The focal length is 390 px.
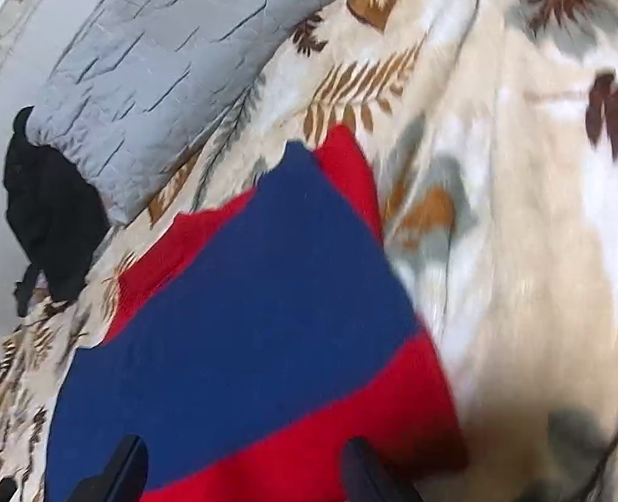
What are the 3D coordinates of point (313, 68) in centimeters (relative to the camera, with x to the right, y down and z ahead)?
(1.3, -20.5, 39.6)

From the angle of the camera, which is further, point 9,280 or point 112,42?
point 9,280

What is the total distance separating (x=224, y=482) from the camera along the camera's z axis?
0.477 feet

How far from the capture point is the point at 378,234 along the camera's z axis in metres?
0.192

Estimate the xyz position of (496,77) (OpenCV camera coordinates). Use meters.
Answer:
(0.115, -0.109, 0.195)

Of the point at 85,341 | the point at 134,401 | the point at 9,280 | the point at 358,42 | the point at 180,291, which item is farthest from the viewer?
the point at 9,280

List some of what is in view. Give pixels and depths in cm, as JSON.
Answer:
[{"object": "hem", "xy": [295, 461], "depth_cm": 13.3}]

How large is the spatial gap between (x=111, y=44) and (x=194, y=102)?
205mm

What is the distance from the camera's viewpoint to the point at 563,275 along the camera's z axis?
0.115 meters

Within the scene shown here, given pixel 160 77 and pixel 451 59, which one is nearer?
pixel 451 59

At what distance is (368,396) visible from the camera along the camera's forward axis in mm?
130

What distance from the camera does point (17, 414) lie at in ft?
1.837

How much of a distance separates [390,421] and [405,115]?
17.7 cm

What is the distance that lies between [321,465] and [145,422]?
16.4cm

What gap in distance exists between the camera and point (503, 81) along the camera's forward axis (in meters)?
0.178

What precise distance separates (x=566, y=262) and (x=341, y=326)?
0.097 m

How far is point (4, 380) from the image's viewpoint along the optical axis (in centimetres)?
74.2

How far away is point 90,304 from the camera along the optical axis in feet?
1.810
